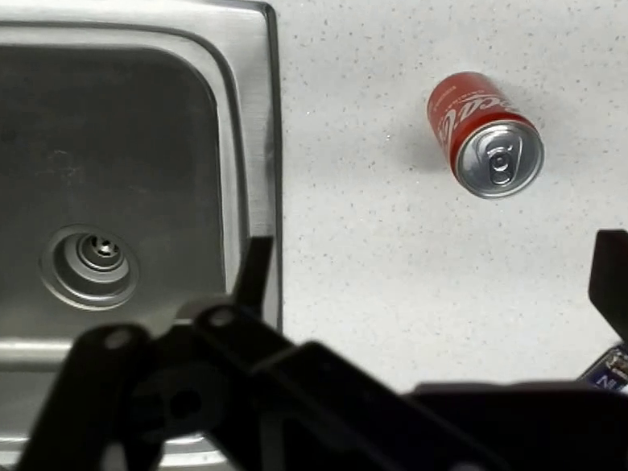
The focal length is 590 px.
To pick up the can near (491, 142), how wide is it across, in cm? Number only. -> 5.6
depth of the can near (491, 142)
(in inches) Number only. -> 14.4
